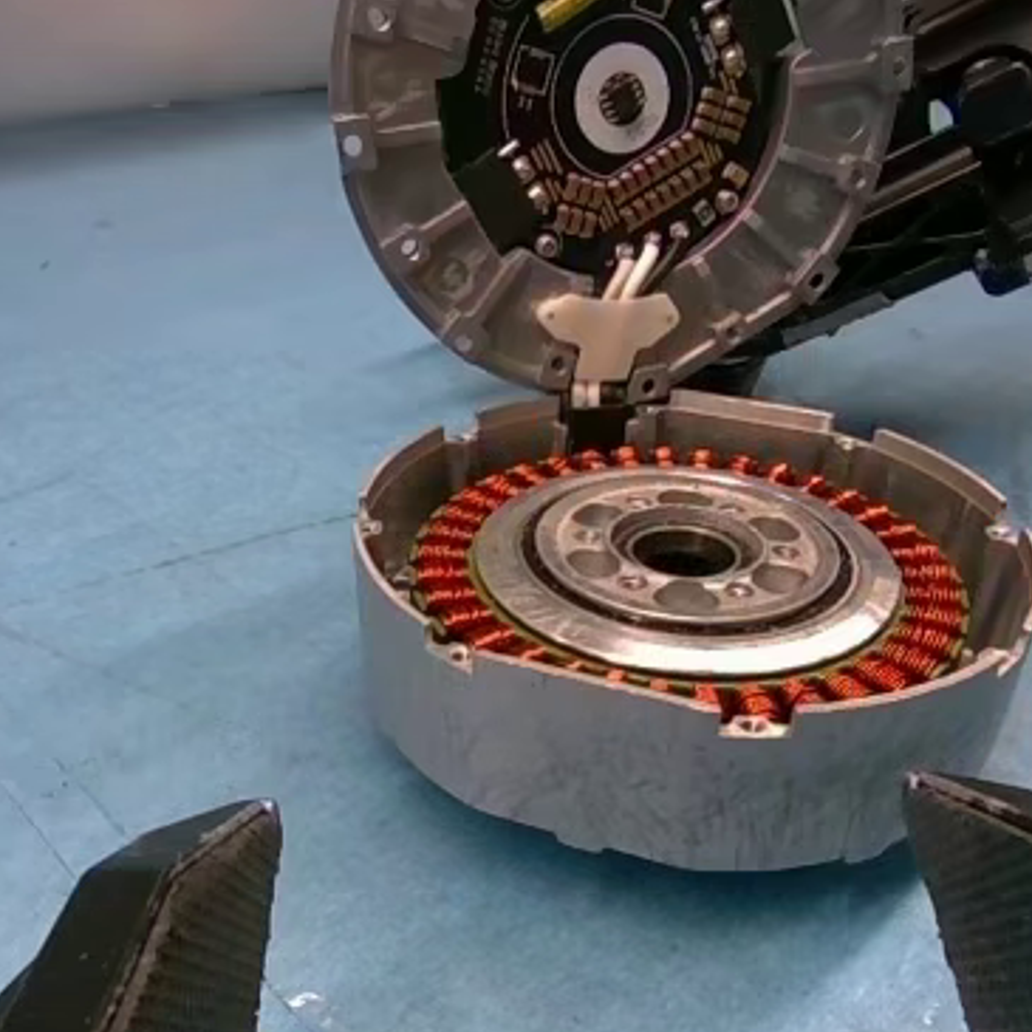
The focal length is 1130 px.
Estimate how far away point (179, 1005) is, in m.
0.08
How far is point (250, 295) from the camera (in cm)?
30.8
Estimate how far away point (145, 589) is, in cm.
19.0
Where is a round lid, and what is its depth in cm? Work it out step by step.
Location: (603, 185)
Edges: (349, 193), (869, 193)
Size in pixels = 869 - 349 = 520 px
Actual size ≈ 7.9 cm
Depth = focal length * actual size / size in pixels = 1130 * 7.9 / 520 = 17.2 cm
